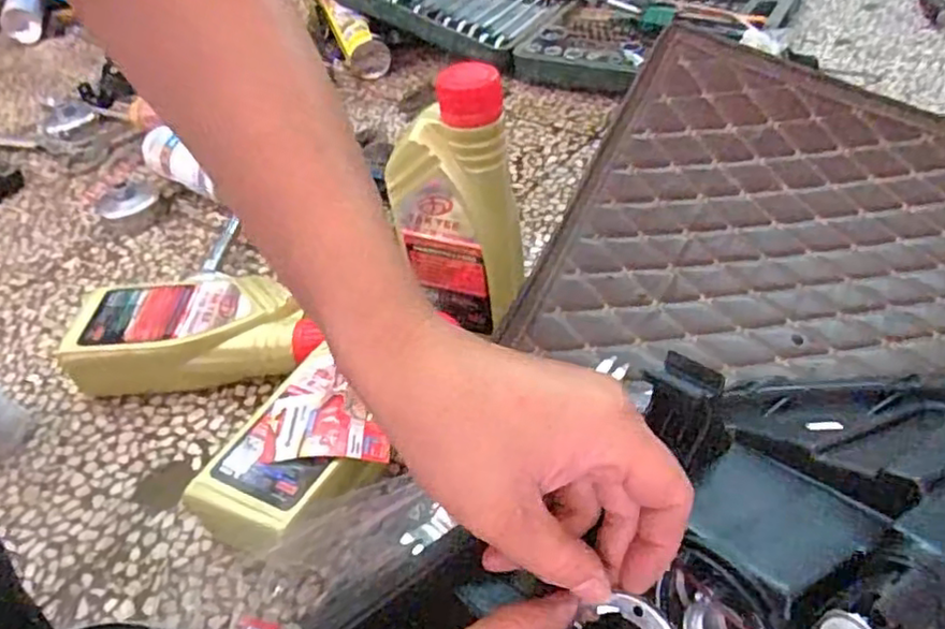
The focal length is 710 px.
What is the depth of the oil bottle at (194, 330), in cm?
65.9
